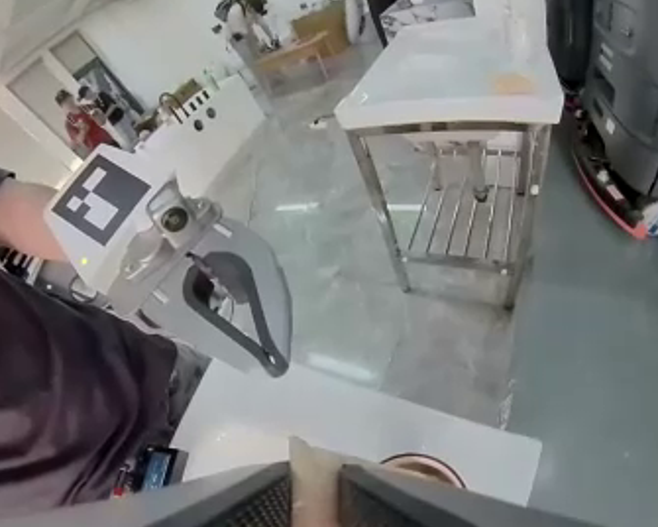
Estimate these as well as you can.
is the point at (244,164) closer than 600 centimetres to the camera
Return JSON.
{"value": true}
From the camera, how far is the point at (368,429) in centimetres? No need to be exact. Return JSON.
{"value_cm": 27}
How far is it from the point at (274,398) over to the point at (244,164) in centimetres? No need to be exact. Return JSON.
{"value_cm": 268}
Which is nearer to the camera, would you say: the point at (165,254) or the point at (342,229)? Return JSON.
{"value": "point at (165,254)"}
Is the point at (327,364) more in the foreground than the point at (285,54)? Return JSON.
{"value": true}
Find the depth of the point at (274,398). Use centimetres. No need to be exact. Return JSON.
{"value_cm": 32}
